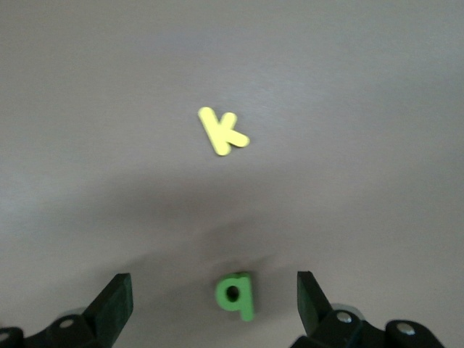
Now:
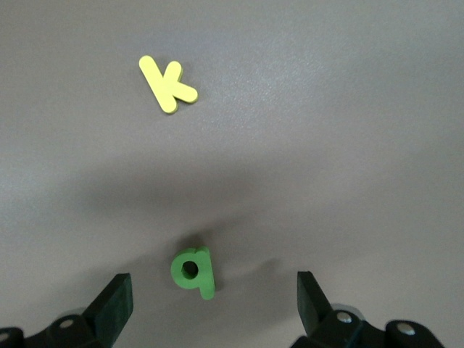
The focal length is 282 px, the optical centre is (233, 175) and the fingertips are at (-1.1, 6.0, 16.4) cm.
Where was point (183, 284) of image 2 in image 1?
[225, 306]
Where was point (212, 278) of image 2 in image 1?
[252, 301]
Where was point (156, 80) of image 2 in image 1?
[213, 128]
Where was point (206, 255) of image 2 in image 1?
[248, 280]
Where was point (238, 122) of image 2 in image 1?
[280, 162]
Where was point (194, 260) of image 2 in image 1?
[236, 285]
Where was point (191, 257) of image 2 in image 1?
[234, 282]
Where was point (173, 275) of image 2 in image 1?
[217, 297]
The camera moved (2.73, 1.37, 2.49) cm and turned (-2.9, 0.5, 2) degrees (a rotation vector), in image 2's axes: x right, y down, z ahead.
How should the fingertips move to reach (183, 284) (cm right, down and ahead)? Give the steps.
In image 1: (225, 306)
Lens distortion: small
With the camera's turn undone = (225, 306) rotated by (2.9, -0.5, -2) degrees = (227, 289)
Parallax in x = 227 − 183 = 44 px
Pixels from centre = 227 − 233 = -6 px
Depth = (focal length × move right − pixels from centre × move ahead) / parallax = (282 × 2.73 − (-6) × 2.49) / 44 = (769.86 − (-14.94)) / 44 = 784.8 / 44 = 17.8 cm
Right of the camera = (x − centre x) × depth / focal length = (183 − 233) × 17.8 / 282 = -3.2 cm
Down from the camera = (y − centre y) × depth / focal length = (284 − 175) × 17.8 / 282 = 6.9 cm
Offset = (right, down, depth) − fingertips = (-3.2, 6.9, 17.8) − (-1.1, 6.0, 16.4) = (-2.1, 0.9, 1.4) cm
Between the fingers? maybe
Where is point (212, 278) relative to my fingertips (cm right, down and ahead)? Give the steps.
In image 1: (252, 301)
Lens distortion: small
With the camera's turn undone = (252, 301) rotated by (2.9, -0.5, -2) degrees = (253, 283)
Parallax in x = 253 − 212 = 41 px
Pixels from centre = 253 − 233 = 20 px
Depth = (focal length × move right − pixels from centre × move ahead) / parallax = (282 × 2.73 − 20 × 2.49) / 41 = (769.86 − 49.8) / 41 = 720.06 / 41 = 17.6 cm
Right of the camera = (x − centre x) × depth / focal length = (212 − 233) × 17.6 / 282 = -1.3 cm
Down from the camera = (y − centre y) × depth / focal length = (278 − 175) × 17.6 / 282 = 6.4 cm
Offset = (right, down, depth) − fingertips = (-1.3, 6.4, 17.6) − (-1.1, 6.0, 16.4) = (-0.2, 0.4, 1.2) cm
Between the fingers? maybe
